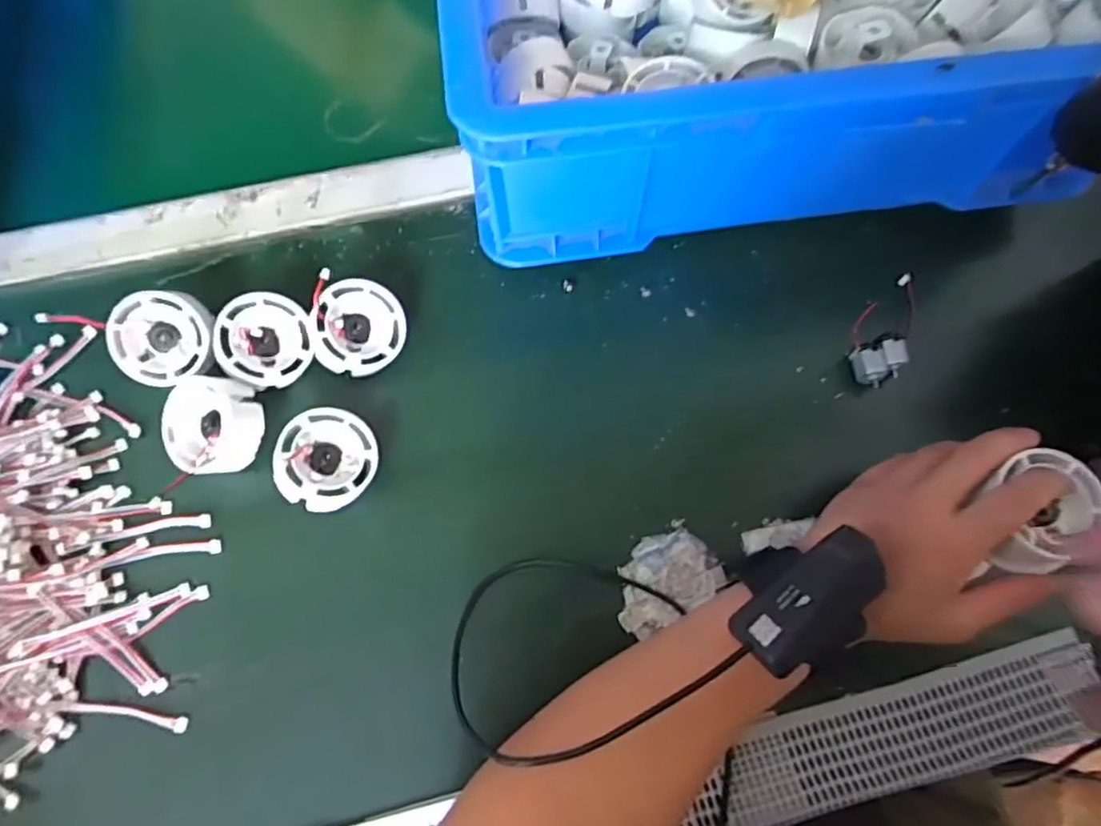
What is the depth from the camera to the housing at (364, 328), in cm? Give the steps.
Edge pixels: (359, 278), (359, 377)
Real span parallel to the image plane ≈ 6.1 cm
Span in the image = 377 - 278 = 99 px
Focal length ≈ 640 px
Depth = focal length * real span / span in the image = 640 * 6.1 / 99 = 39.4 cm
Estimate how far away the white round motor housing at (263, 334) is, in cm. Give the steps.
Edge pixels: (212, 341), (311, 341)
Real span parallel to the image plane ≈ 5.9 cm
Span in the image = 311 - 212 = 99 px
Depth = focal length * real span / span in the image = 640 * 5.9 / 99 = 38.1 cm
